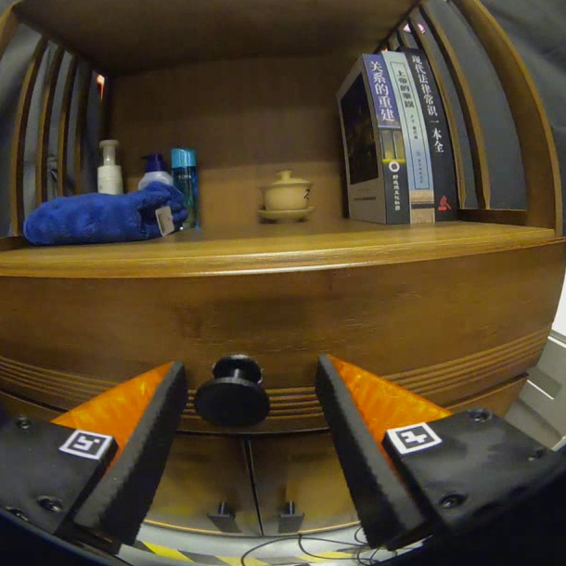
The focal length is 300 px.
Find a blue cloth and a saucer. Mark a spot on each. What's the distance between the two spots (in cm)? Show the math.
Blue cloth: pixel (83, 219), depth ≈ 31.3 cm
Saucer: pixel (282, 214), depth ≈ 47.1 cm
Difference in the image plane ≈ 24.2 cm
Depth difference = 47.1 - 31.3 = 15.8 cm
Distance = √(difference in the image plane² + depth difference²) = √(24.2² + 15.8²) = 28.9 cm
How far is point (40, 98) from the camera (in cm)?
33.1
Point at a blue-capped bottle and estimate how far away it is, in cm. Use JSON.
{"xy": [183, 160], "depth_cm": 48.7}
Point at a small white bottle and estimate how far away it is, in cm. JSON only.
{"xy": [109, 170], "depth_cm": 49.9}
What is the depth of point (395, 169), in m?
0.32
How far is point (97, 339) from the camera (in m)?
0.17
